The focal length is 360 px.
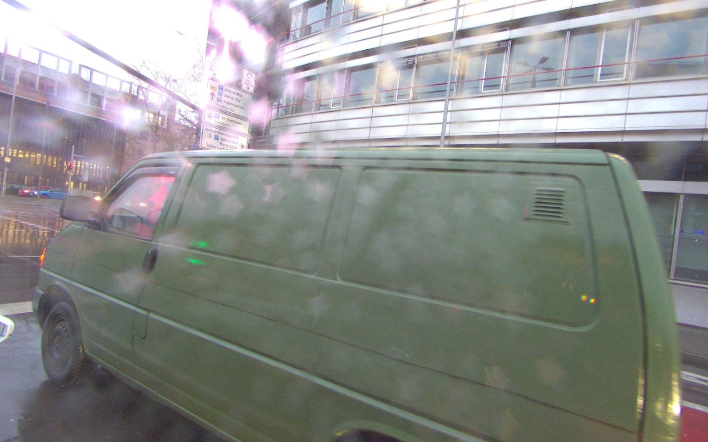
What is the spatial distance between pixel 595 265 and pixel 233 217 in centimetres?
169

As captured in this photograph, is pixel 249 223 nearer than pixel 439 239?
No

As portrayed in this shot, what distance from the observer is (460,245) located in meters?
1.20

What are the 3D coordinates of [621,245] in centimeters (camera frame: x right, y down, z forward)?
(79, 4, 109)

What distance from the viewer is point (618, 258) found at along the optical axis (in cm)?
117

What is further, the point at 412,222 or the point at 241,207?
the point at 241,207

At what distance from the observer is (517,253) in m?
1.32

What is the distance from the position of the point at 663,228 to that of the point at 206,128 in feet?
54.2

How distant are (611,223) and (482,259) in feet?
1.37

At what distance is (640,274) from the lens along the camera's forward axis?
3.53 ft

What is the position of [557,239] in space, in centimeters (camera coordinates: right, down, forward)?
(65, 3, 117)

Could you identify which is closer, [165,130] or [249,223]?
[249,223]

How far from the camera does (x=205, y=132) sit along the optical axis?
15.4 meters

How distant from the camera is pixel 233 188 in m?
2.08

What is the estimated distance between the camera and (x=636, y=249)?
1098 mm

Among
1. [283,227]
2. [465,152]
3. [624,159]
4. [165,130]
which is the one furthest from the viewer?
[165,130]

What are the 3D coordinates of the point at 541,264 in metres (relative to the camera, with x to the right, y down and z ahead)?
(0.59, 0.10, 1.16)

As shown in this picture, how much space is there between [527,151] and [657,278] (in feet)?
1.97

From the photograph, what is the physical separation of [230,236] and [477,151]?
1339 millimetres

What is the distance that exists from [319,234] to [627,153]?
1.15m

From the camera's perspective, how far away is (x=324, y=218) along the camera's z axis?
1.61 m

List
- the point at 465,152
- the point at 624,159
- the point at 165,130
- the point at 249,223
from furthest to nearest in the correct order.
the point at 165,130 > the point at 249,223 > the point at 465,152 > the point at 624,159

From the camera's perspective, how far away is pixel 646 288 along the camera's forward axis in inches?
41.4
